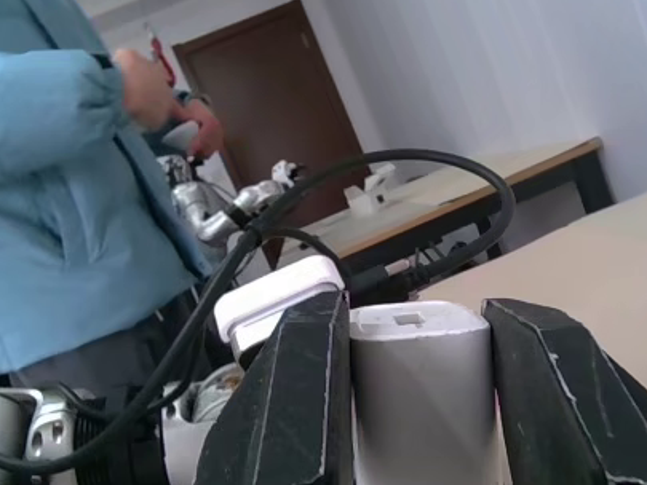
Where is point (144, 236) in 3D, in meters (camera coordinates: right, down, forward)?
(-0.246, -0.007, 0.894)

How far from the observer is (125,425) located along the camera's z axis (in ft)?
0.958

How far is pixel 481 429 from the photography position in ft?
0.306

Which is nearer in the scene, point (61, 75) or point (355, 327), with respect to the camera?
point (355, 327)

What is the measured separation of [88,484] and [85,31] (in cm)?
79.3

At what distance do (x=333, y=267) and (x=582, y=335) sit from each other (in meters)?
0.143

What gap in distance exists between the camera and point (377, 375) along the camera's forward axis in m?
0.091

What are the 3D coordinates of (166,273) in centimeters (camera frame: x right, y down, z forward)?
(-21.8, 4.4, 90.4)

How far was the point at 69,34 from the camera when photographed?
91.0cm

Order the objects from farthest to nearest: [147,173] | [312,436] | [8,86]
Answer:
[147,173] > [8,86] > [312,436]

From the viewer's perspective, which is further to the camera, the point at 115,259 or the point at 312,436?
the point at 115,259

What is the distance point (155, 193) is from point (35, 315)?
23.2 centimetres

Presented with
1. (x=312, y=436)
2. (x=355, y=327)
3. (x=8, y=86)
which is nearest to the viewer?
(x=312, y=436)

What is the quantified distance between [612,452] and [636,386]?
0.41 inches

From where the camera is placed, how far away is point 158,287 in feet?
2.913

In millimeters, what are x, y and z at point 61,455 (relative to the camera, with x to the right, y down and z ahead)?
(-121, 99, 299)

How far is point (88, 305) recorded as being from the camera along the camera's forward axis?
0.839 meters

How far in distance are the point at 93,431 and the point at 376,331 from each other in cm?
25.9

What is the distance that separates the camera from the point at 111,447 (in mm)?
299

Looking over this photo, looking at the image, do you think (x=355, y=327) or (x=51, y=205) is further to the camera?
(x=51, y=205)

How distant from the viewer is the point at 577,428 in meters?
0.062

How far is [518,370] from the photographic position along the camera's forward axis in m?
0.083

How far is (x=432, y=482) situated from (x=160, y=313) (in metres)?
0.842
